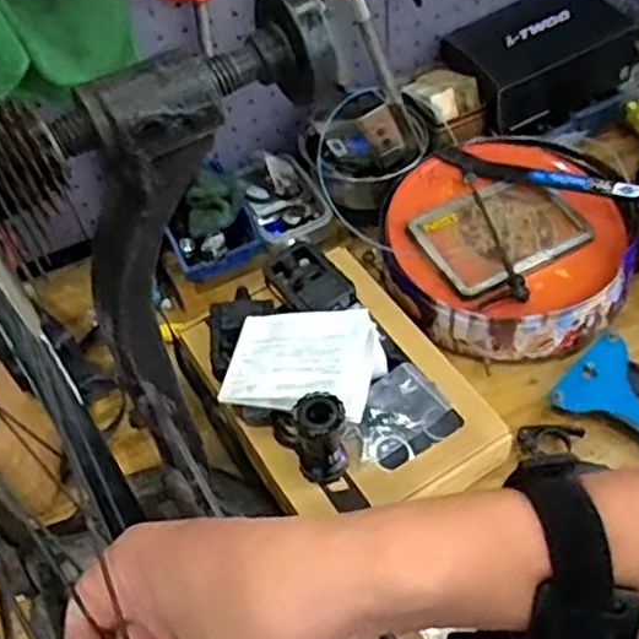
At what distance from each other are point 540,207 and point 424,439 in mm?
330

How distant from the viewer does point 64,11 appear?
2.442ft

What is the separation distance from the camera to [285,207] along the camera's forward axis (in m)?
1.03

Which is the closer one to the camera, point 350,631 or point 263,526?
point 350,631

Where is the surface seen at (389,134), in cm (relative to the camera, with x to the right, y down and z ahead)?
(8.7, -22.9, 95.4)

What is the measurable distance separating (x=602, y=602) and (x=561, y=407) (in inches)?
23.33

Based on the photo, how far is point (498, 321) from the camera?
81.4cm

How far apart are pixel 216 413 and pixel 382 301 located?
0.730 feet

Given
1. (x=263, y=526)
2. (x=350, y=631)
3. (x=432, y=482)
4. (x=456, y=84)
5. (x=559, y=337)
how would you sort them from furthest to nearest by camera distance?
(x=456, y=84), (x=559, y=337), (x=432, y=482), (x=263, y=526), (x=350, y=631)

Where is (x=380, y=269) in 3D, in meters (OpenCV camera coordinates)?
(0.077, -0.063, 0.968)

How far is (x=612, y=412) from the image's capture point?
31.39 inches

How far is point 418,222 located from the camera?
2.923 ft

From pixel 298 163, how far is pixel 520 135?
29.4cm

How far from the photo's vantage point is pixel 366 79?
1015 mm

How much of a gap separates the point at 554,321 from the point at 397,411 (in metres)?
0.20

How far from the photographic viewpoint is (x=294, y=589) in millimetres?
239

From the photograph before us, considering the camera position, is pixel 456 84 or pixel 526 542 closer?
pixel 526 542

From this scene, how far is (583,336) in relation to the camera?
85.4 cm

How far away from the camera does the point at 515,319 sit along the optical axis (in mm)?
811

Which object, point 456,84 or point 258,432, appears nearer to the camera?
point 258,432

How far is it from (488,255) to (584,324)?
0.13m

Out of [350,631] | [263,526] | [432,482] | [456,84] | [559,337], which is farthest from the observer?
[456,84]

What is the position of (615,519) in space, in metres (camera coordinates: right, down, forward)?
(0.105, 0.071, 0.269)
